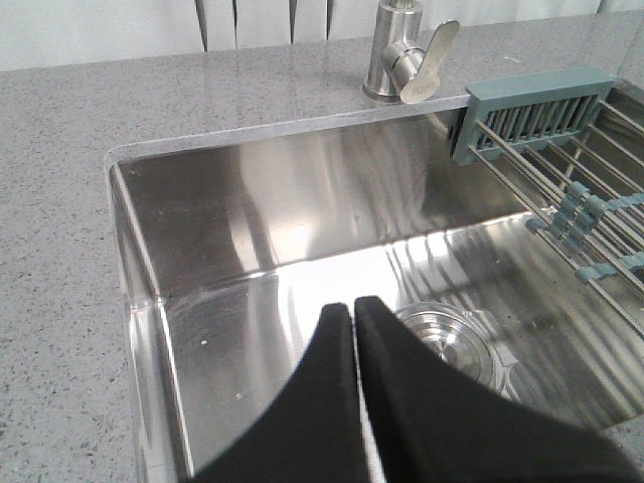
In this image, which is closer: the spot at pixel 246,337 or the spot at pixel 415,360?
The spot at pixel 415,360.
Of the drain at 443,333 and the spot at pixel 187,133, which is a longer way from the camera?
The drain at 443,333.
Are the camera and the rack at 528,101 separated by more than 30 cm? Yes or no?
Yes.
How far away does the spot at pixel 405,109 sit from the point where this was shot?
50.6 cm.
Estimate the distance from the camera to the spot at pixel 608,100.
57.9 cm.
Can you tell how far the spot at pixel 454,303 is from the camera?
56.8 cm.
